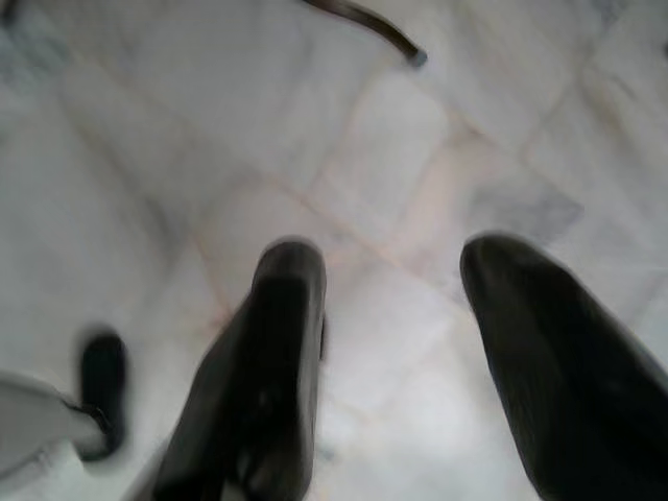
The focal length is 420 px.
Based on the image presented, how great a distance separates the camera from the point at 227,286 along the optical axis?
0.644m

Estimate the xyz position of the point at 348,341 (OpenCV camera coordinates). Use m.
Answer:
(0.027, 0.148, 0.651)

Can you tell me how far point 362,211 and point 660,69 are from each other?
607 millimetres

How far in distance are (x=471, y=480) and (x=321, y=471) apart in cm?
23.5

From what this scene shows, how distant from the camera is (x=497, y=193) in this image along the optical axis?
0.670m

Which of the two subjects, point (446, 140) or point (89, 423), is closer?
point (89, 423)

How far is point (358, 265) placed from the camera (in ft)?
2.151

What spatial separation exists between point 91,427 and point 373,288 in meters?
0.431

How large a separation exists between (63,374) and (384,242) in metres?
0.524

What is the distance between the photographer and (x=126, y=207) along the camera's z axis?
2.092ft

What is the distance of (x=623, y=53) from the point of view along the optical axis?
0.743m

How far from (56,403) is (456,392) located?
53.4cm

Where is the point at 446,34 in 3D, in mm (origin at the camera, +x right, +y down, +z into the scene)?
(187, -340, 675)

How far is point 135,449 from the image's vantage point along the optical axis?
2.079 feet

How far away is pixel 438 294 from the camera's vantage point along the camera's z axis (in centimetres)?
66.0

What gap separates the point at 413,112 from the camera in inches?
26.20

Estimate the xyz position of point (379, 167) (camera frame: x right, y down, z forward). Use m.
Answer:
(0.077, -0.123, 0.661)

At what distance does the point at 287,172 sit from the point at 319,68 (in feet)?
0.568

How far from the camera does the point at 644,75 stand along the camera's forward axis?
0.742 metres
